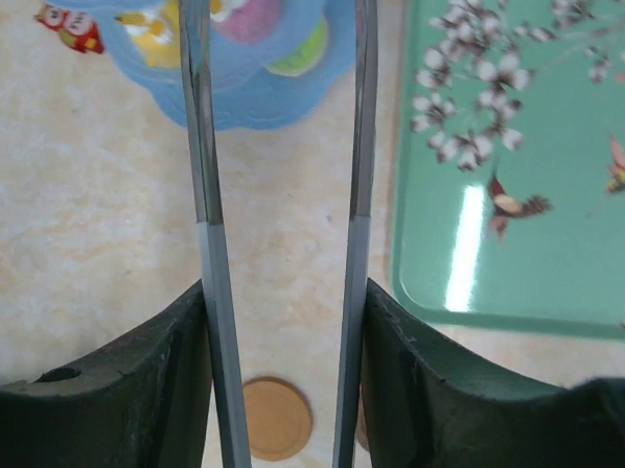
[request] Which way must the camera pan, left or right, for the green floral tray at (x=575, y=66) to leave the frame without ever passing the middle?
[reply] Left.
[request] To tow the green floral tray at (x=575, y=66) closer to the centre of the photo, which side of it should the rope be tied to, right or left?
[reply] Left.
